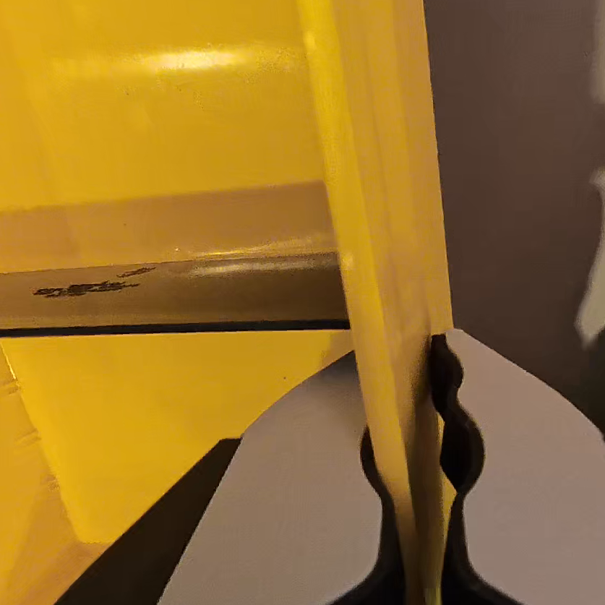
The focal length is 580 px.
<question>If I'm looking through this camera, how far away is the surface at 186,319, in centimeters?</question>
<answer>13.3 centimeters</answer>
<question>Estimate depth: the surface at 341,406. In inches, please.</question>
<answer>4.0 inches</answer>
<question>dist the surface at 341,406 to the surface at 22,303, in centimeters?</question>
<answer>11.0 centimeters</answer>
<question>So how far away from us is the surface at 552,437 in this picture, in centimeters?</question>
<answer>8.7 centimeters</answer>
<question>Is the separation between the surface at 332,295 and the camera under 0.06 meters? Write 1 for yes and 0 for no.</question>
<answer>0</answer>
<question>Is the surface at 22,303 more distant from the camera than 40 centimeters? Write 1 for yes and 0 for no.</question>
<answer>0</answer>
